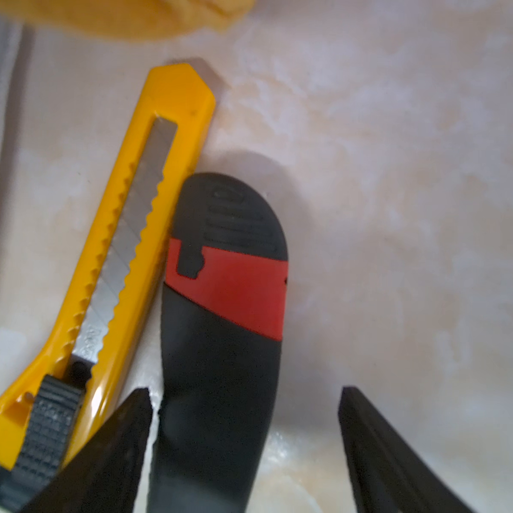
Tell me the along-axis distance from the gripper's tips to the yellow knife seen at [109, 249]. roughly 2.4cm
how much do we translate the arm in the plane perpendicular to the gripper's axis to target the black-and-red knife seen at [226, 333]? 0.6cm to the left, 2.7cm up
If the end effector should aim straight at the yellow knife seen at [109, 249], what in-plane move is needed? 4.6cm to the left, 4.4cm up
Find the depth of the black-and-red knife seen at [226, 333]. roughly 8.7cm
